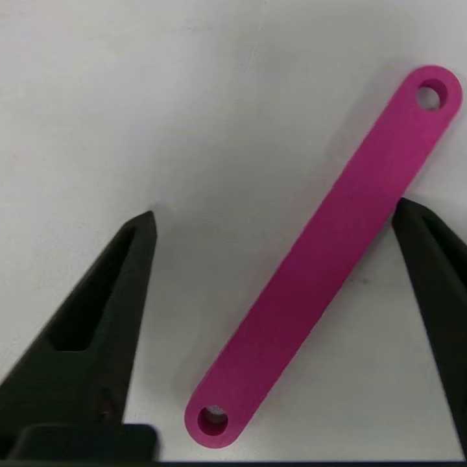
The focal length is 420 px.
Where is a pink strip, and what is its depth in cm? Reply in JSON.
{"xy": [346, 222], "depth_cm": 11.9}
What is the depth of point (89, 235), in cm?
13.1
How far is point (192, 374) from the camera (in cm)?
12.9
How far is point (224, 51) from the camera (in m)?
0.13
